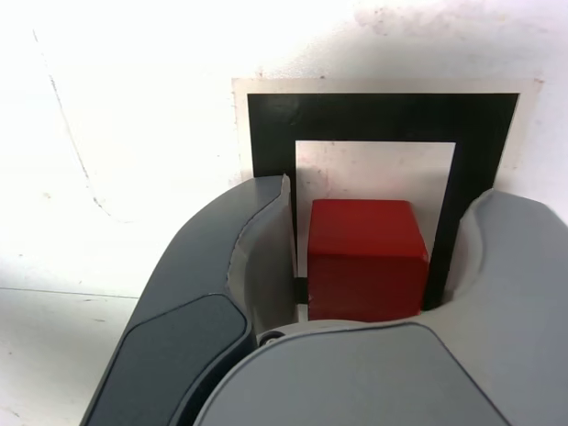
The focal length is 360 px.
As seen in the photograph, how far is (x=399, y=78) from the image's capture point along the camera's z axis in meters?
0.13

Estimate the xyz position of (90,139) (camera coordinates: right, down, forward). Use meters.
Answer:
(-0.083, -0.032, 0.153)

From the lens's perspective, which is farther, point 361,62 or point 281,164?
point 281,164

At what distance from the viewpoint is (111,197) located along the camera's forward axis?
168 millimetres

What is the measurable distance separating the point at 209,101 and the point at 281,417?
0.12 m

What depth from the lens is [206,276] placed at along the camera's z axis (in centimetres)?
8.1

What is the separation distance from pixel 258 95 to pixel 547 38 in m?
0.10

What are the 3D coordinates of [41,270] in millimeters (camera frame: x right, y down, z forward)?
(-135, 32, 198)

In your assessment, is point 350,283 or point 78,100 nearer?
point 350,283

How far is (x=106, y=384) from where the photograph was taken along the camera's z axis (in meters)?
0.06

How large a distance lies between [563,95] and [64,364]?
309 millimetres

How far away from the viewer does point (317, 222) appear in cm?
13.6

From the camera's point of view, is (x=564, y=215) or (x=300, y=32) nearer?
(x=300, y=32)

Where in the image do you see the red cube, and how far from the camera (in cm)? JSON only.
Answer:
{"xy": [366, 257], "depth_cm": 11.9}

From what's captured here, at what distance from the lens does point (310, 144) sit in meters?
0.14

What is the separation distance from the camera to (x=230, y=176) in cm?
15.5

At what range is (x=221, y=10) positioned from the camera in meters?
0.12
